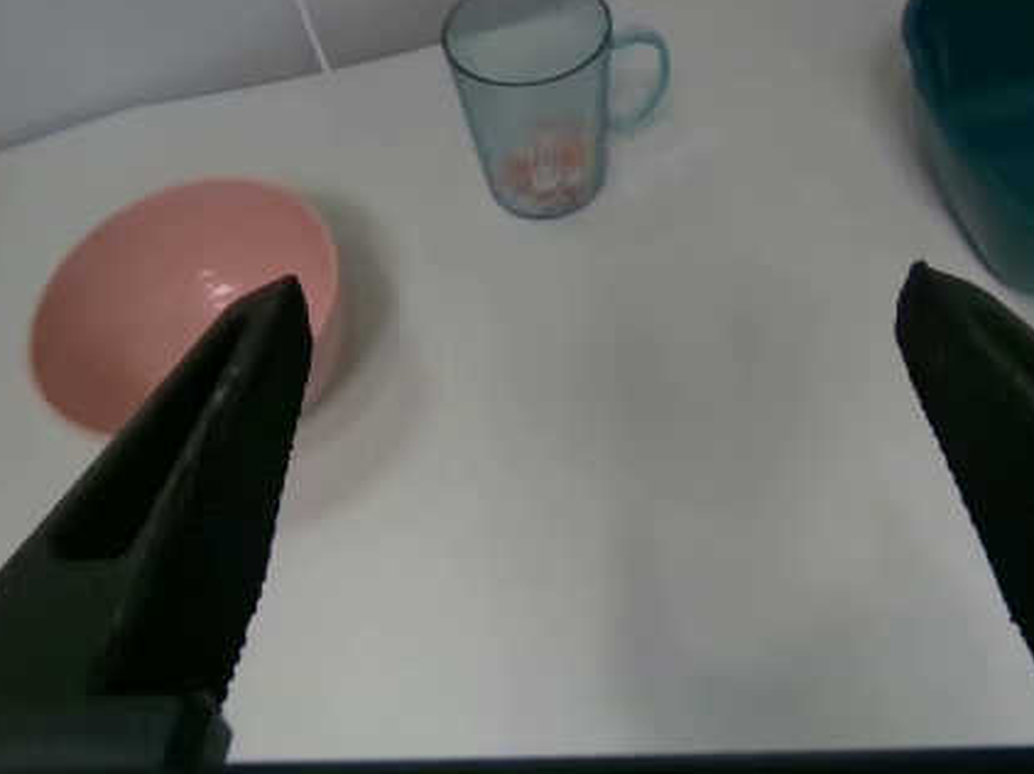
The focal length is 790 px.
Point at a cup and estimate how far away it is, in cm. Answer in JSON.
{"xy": [532, 40], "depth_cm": 43.1}
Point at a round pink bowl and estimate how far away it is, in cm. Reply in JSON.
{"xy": [221, 233], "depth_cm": 42.3}
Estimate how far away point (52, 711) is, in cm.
6.1
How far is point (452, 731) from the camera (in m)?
0.33
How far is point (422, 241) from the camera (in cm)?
46.5
